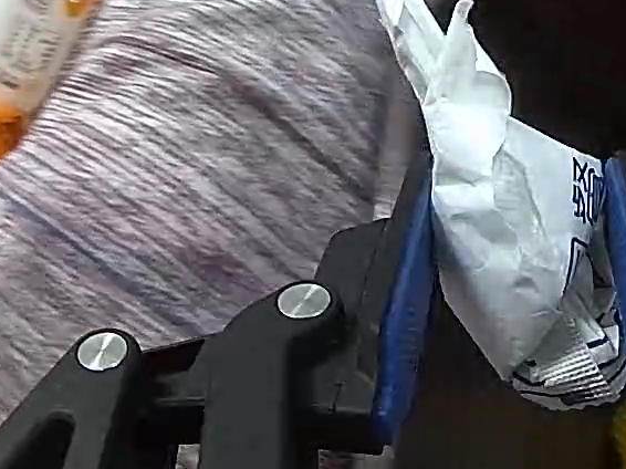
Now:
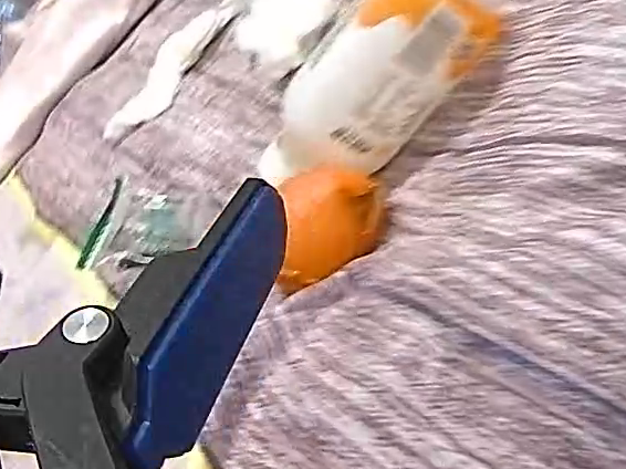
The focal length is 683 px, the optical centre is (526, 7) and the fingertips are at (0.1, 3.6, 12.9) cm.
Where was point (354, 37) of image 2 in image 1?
out of view
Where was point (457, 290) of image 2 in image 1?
[12, 169]
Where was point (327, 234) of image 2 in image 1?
out of view
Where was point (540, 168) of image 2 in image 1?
[81, 69]
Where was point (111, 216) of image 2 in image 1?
out of view
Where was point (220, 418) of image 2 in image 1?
out of view
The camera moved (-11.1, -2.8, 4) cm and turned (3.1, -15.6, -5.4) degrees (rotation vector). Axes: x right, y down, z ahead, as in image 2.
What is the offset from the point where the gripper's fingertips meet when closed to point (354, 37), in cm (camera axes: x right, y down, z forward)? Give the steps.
Match in image 1: out of view, so can't triangulate
Depth by eye ≈ 28.9 cm
Right of the camera = (x - centre x) × depth / focal length = (354 - 526) × 28.9 / 683 = -7.3 cm
Down from the camera = (y - centre y) × depth / focal length = (37 - 7) × 28.9 / 683 = 1.3 cm
Offset = (right, down, depth) - fingertips = (-7.3, 1.3, 28.9) - (0.1, 3.6, 12.9) = (-7.4, -2.3, 16.0) cm
Would closing now pinch that exact spot? no
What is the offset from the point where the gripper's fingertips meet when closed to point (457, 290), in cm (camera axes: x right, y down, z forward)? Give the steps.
Match in image 1: (12, 169)
Lens distortion: too large to triangulate
Depth by eye ≈ 18.6 cm
Right of the camera ≈ -2.0 cm
Down from the camera ≈ 8.2 cm
Offset = (right, down, depth) - fingertips = (-2.0, 8.2, 18.6) - (0.1, 3.6, 12.9) = (-2.1, 4.6, 5.7) cm
Would closing now pinch that exact spot? no
